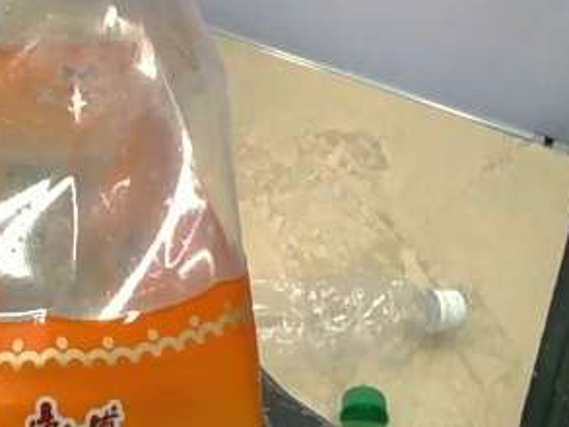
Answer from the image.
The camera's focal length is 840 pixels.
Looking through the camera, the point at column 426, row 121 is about 86 cm away.
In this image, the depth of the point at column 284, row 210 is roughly 74 cm.
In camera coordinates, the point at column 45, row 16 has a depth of 8 cm.
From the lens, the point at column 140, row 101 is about 9 cm away.
